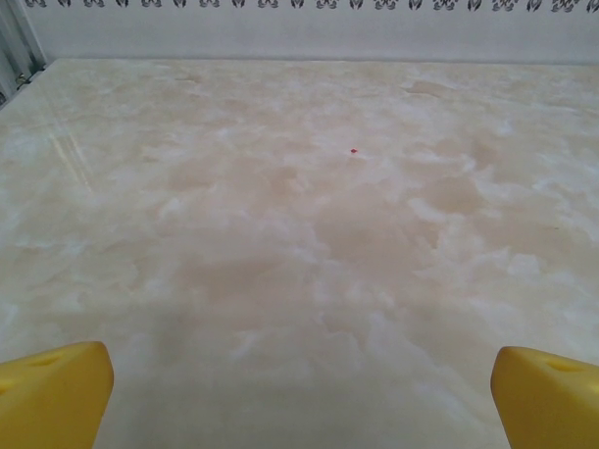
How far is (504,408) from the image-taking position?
0.090 metres

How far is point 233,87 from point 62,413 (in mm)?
314

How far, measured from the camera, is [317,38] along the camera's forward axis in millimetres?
412

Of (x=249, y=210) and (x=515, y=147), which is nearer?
(x=249, y=210)

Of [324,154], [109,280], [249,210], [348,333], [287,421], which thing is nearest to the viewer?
[287,421]

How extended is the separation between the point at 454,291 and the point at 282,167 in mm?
136

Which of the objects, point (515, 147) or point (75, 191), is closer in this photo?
point (75, 191)

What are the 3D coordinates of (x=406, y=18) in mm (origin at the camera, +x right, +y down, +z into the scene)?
(111, -214, 397)

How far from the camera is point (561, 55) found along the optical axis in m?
0.416

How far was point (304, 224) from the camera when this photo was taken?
8.97 inches

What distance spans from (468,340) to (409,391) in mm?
39

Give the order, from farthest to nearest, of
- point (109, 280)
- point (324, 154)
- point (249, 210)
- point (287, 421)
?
1. point (324, 154)
2. point (249, 210)
3. point (109, 280)
4. point (287, 421)

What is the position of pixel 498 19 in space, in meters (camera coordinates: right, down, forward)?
(0.206, -0.212, 0.395)

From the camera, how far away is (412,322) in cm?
18.3

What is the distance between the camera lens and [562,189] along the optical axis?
9.87 inches

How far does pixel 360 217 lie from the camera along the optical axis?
9.16 inches

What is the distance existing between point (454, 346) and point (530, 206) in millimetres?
119

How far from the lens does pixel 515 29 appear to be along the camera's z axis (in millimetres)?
402

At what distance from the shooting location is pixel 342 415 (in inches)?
6.07

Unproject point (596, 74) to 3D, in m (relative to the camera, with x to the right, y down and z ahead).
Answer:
(0.285, -0.143, 0.367)

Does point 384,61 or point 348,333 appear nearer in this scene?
point 348,333

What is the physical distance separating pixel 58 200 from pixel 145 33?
0.255 metres

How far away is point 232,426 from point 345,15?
39.2 cm
